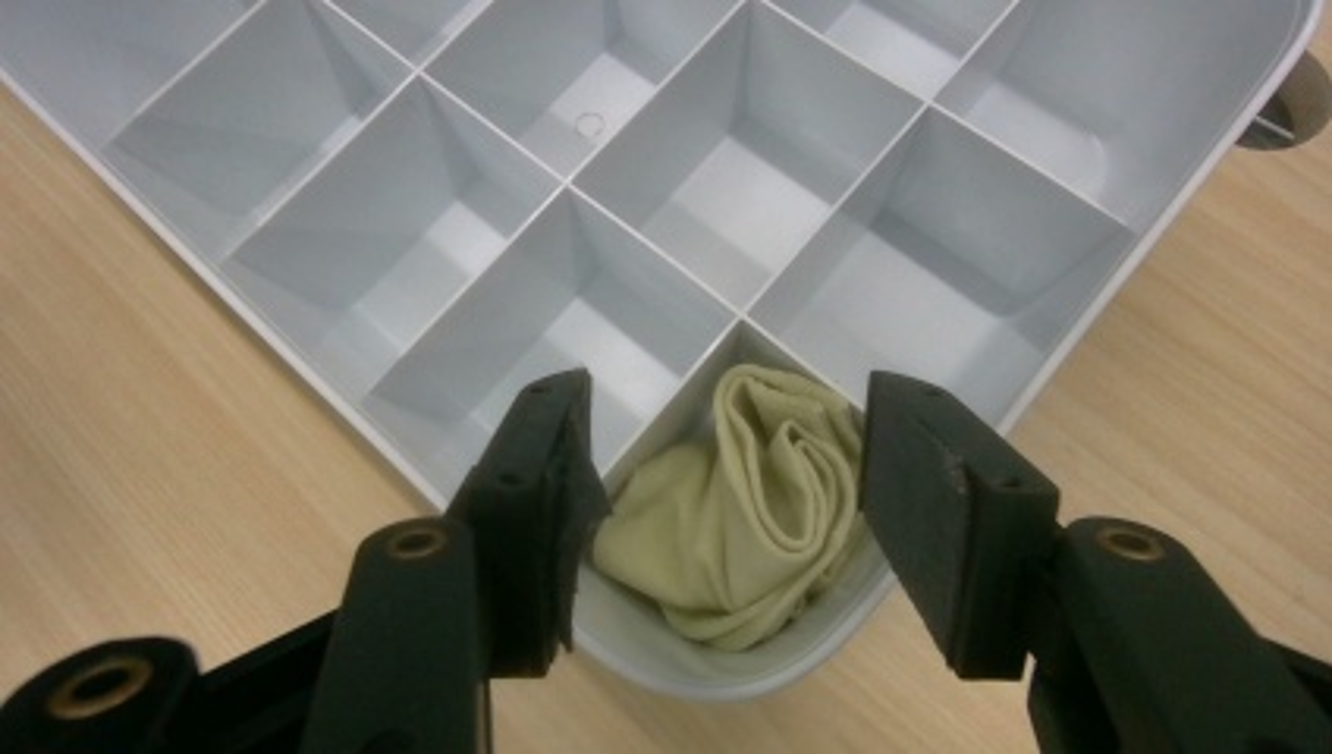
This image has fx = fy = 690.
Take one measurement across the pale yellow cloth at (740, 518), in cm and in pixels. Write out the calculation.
Real size ~ 7.2 cm
Opposite edges: (661, 604), (848, 404)
Size in pixels = sqrt((848 - 661)**2 + (604 - 404)**2) = 274 px
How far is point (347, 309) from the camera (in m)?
0.242
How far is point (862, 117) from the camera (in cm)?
20.5
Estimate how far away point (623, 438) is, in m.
0.221
